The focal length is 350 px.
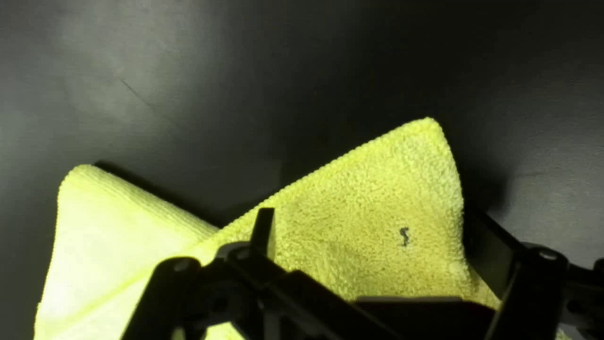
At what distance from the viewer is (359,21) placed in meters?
0.147

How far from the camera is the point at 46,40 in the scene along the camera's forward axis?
17.7 cm

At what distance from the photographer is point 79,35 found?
0.173 meters

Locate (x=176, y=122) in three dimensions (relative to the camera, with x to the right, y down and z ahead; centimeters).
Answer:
(-6.5, -2.5, 17.7)

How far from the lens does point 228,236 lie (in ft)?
0.553

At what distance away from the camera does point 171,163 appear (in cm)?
18.4

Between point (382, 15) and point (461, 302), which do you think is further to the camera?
point (382, 15)

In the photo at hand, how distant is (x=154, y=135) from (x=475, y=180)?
0.160 m

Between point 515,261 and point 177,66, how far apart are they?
16.4 cm

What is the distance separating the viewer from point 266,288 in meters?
0.093

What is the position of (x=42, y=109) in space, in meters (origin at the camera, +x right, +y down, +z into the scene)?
(-0.142, -0.034, 0.189)

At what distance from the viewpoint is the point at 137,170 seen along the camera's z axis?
19.0 cm

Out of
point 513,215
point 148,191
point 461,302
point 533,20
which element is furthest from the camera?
point 148,191

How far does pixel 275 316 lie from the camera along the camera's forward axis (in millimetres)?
94

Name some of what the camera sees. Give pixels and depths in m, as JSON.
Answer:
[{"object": "towel", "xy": [359, 199], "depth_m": 0.157}]

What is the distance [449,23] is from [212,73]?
0.107 metres

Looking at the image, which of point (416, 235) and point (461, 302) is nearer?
point (461, 302)

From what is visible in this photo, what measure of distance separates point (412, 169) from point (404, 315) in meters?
0.074
